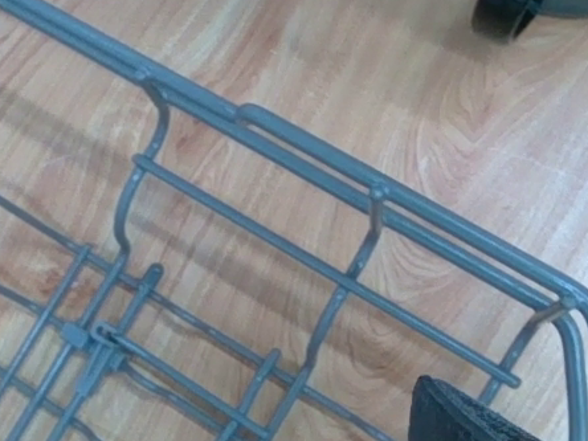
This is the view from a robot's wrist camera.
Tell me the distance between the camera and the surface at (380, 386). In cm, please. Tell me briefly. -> Close to 32cm.
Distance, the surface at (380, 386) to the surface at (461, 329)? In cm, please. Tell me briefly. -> approx 4cm
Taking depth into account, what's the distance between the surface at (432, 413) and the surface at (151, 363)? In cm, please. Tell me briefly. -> Straight line: 20cm.
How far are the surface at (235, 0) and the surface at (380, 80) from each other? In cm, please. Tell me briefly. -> ~7cm
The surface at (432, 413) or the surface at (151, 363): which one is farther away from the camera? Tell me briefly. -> Looks like the surface at (151, 363).
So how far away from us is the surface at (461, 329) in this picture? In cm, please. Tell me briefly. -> Estimated at 33cm.
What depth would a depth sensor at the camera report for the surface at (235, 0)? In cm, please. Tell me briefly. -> Maybe 36cm.
